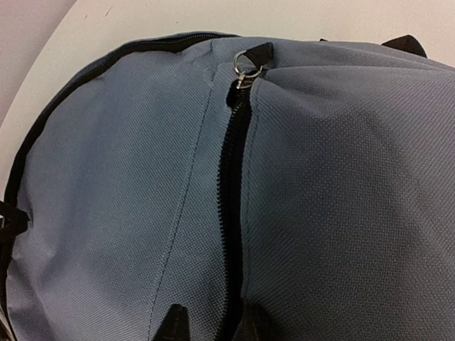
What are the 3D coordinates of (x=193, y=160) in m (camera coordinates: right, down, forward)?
(-0.017, -0.005, 0.134)

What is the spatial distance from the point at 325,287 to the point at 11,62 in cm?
60.6

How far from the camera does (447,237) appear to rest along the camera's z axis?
0.244 ft

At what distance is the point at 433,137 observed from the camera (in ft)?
0.285

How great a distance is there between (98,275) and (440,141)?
0.183 metres

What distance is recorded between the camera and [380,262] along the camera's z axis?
0.268 ft

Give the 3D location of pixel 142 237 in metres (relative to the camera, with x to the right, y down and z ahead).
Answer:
(-0.044, 0.035, 0.135)

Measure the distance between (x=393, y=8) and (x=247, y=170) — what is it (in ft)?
0.989

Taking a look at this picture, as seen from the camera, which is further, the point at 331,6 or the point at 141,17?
the point at 141,17

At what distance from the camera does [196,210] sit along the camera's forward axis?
126 millimetres

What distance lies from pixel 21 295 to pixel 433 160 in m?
0.282

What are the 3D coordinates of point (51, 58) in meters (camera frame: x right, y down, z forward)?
(-0.317, -0.206, 0.399)

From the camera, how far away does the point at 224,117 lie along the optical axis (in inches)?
5.18

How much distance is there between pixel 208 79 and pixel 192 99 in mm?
14

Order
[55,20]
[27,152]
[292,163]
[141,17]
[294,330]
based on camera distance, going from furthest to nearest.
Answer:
1. [55,20]
2. [141,17]
3. [27,152]
4. [292,163]
5. [294,330]

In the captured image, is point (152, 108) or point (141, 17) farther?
point (141, 17)

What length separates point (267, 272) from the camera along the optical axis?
100mm

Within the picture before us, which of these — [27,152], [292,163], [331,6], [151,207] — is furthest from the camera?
[331,6]

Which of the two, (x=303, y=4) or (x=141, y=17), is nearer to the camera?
(x=303, y=4)

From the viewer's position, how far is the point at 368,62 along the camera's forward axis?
0.407 feet

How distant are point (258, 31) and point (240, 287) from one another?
0.897 ft

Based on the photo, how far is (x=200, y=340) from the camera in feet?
0.333

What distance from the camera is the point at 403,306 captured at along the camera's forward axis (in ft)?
0.242
